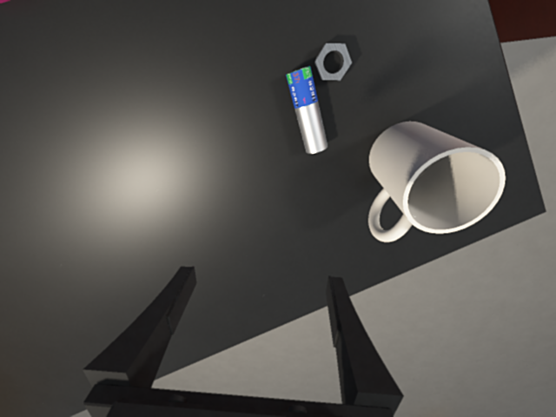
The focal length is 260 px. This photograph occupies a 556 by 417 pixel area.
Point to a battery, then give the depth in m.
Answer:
(307, 109), 0.219 m

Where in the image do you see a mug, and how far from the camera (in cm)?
(439, 187), 23.2 cm

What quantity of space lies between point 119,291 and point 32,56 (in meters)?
0.290

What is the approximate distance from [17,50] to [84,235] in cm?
19.9

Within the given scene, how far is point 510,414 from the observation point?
5.825 feet

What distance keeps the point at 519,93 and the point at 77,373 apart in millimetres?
1385

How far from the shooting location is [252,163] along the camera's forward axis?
266 mm

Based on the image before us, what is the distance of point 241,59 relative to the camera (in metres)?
0.221

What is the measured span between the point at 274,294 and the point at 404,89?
0.286m

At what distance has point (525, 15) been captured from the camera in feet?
1.949

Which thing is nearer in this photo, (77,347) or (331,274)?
(331,274)

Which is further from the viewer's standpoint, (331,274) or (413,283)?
(413,283)

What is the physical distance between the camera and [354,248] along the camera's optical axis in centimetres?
31.2

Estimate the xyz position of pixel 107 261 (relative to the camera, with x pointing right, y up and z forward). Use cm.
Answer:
(-22.7, -7.1, 34.1)

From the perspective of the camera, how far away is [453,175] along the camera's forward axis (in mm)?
220

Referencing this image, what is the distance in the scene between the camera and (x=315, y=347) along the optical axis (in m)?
1.510

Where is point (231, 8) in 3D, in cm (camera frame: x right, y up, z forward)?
(-3.7, 16.0, 20.4)

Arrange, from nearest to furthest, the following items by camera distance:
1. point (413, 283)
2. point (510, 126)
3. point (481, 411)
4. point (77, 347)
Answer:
point (510, 126) < point (77, 347) < point (413, 283) < point (481, 411)

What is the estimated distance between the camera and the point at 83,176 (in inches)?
11.09

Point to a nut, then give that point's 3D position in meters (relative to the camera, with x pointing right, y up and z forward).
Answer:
(343, 61), at (0.053, 0.120, 0.208)
